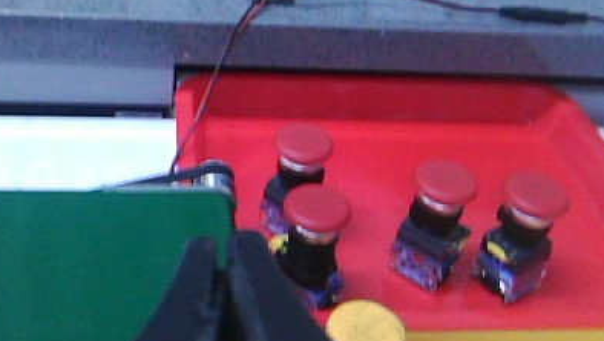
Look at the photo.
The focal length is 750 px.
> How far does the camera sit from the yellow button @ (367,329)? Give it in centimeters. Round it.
36 cm
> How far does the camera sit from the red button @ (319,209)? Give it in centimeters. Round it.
42 cm
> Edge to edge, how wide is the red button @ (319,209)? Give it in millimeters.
36 mm
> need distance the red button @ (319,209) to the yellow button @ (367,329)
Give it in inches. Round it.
3 in
